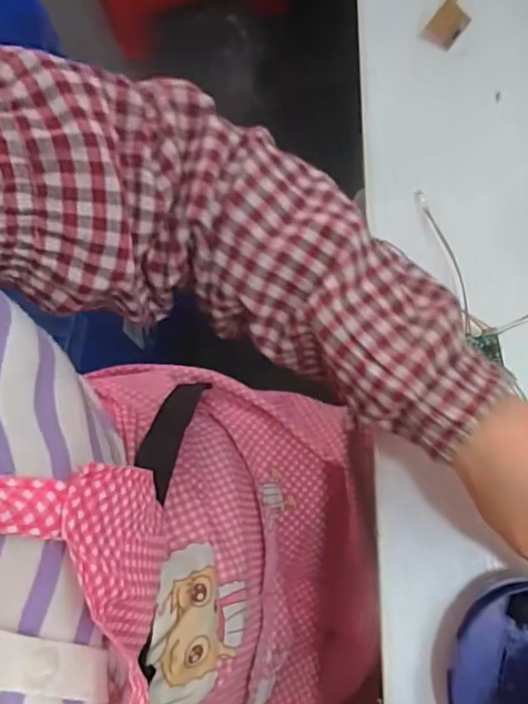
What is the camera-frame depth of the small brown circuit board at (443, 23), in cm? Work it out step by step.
Edge pixels: (458, 2), (428, 41)
Physical span parallel to the image plane: about 3.3 cm
Span in pixels = sqrt((458 - 428)^2 + (41 - 2)^2) = 49 px
Focal length: about 620 px
Distance = focal length * physical span / span in pixels = 620 * 3.3 / 49 = 41.8 cm
